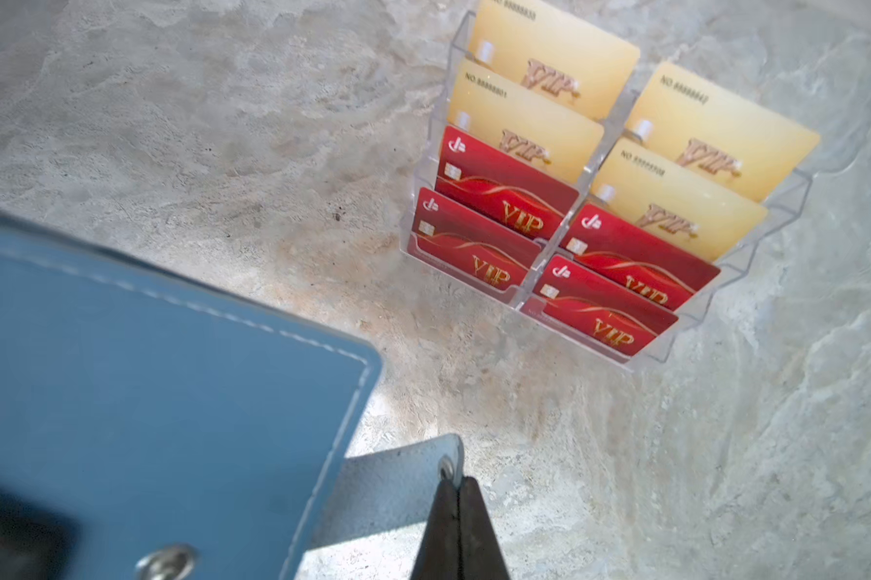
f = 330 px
(1) If the wrist camera rolled 180 degrees about its lens axis, on which side of the pale gold cards seen at (699, 132) would the red cards seen at (476, 249) appear, left or right?
(A) right (B) left
Solution: (A)
(2) Reading the image from its right edge, does the pale gold cards seen at (699, 132) come later than the red cards seen at (476, 249)?
(A) no (B) yes
Solution: (A)
